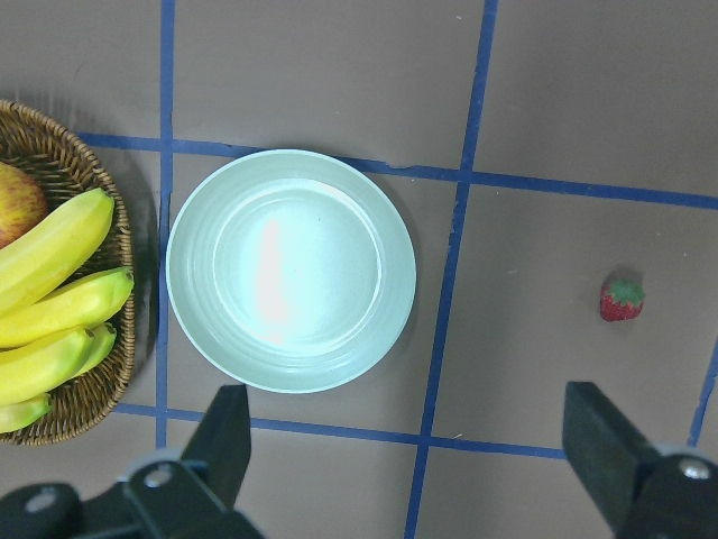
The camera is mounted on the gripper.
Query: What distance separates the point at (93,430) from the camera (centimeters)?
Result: 48.0 centimeters
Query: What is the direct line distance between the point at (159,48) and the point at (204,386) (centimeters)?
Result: 28.1 centimeters
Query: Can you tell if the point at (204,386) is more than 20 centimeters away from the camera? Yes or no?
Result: Yes
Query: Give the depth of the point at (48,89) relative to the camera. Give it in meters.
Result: 0.408 meters
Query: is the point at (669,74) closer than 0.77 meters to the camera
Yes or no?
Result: Yes
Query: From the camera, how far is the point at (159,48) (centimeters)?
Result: 39.9 centimeters
